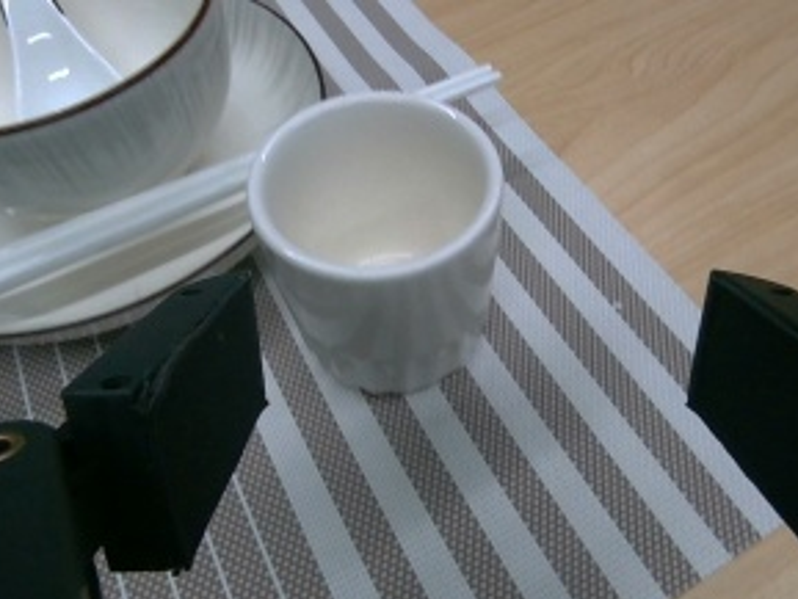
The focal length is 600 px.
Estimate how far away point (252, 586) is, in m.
0.166
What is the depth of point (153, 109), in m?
0.169
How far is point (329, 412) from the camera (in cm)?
19.2
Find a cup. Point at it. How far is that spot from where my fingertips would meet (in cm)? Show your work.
Where the fingertips would meet: pixel (468, 305), depth ≈ 10.8 cm
Cup: pixel (376, 233), depth ≈ 20.0 cm
Forward = object depth − fingertip depth = 20.0 − 10.8 = 9.2 cm
Right of the fingertips ≈ -2.6 cm
Down from the fingertips ≈ -2.8 cm
Straight-line distance = √(forward² + right² + down²) = √(9.2² + (-2.6)² + (-2.8)²) = 10.0 cm
